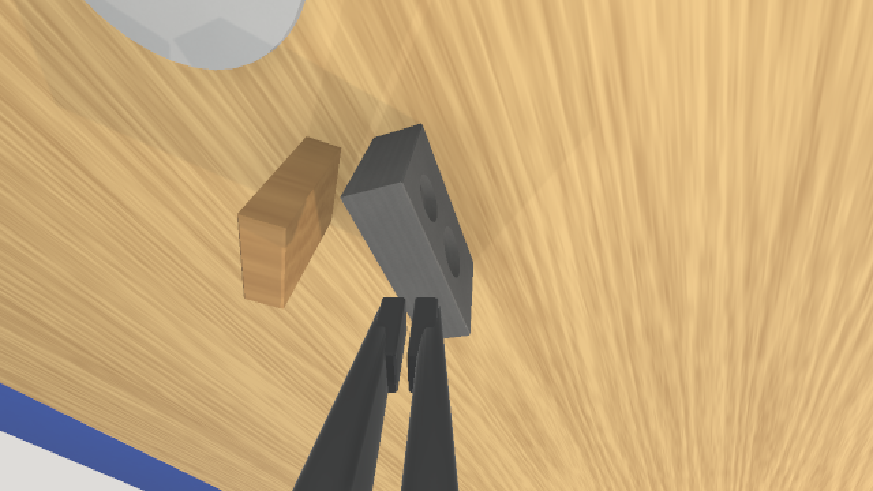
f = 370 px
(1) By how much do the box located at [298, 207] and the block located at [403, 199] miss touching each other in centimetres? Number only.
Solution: 1.4
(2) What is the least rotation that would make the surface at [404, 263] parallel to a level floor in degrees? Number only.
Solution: 0
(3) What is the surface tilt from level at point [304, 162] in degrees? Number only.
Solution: 90
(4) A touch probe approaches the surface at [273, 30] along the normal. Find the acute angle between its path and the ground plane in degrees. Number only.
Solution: 90
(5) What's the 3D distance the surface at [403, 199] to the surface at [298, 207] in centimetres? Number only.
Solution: 3.4
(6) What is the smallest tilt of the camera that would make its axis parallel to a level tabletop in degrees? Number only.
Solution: 49
